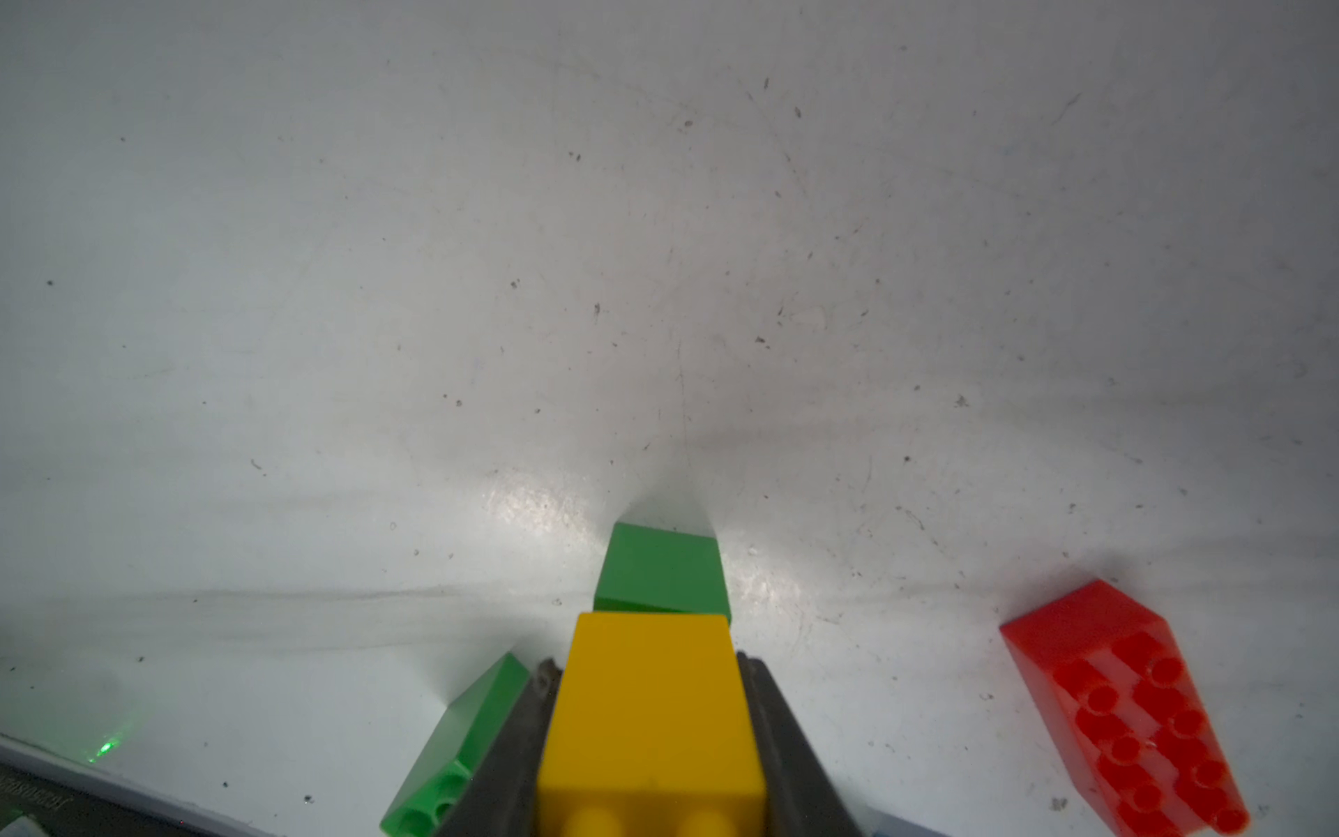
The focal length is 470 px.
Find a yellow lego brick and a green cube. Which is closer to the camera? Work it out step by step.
Yellow lego brick: at (648, 768), depth ≈ 6.5 cm
Green cube: at (662, 573), depth ≈ 12.3 cm
Depths: 6.5 < 12.3
Closer to the camera: yellow lego brick
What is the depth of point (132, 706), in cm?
16.8
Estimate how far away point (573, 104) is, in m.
0.121
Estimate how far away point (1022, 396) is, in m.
0.127
